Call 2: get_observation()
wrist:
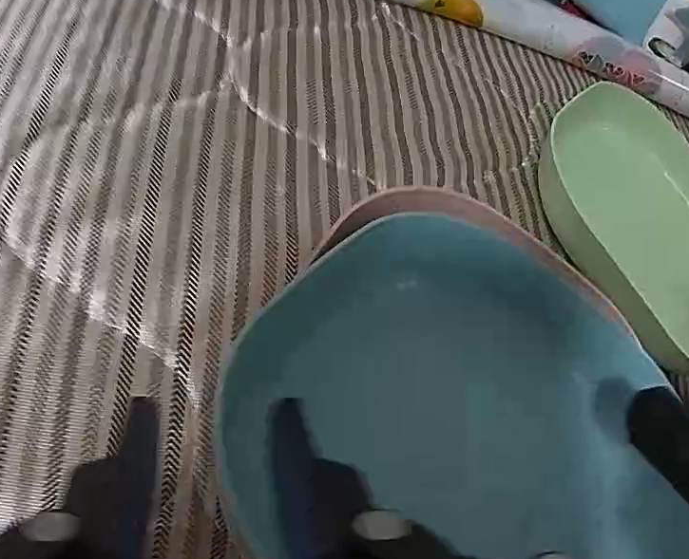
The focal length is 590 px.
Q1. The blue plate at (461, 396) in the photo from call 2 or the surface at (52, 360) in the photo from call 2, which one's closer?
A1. surface at (52, 360) in the photo from call 2

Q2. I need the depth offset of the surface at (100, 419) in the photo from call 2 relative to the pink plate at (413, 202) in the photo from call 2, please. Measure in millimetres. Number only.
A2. -39

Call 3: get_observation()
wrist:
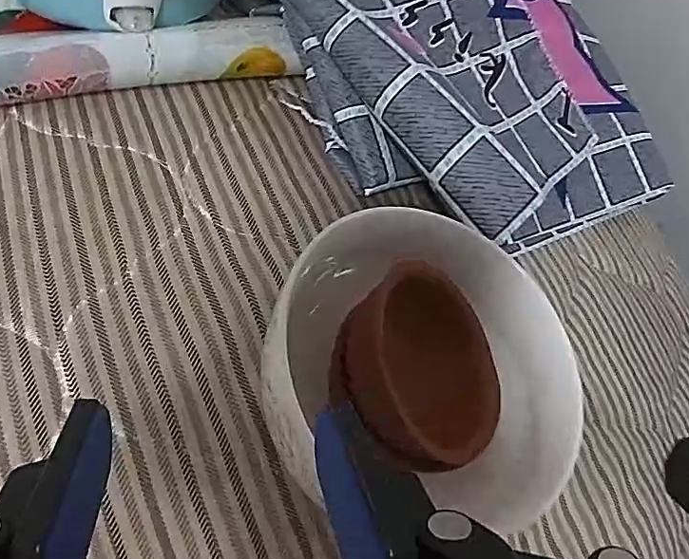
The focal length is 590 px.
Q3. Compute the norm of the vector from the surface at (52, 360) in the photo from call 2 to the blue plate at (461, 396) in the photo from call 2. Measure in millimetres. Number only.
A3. 121

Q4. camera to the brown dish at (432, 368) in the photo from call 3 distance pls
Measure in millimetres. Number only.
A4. 211

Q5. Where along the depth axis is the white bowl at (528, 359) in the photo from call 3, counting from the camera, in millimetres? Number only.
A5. 225

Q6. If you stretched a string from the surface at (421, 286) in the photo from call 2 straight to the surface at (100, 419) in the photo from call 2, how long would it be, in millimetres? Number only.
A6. 103

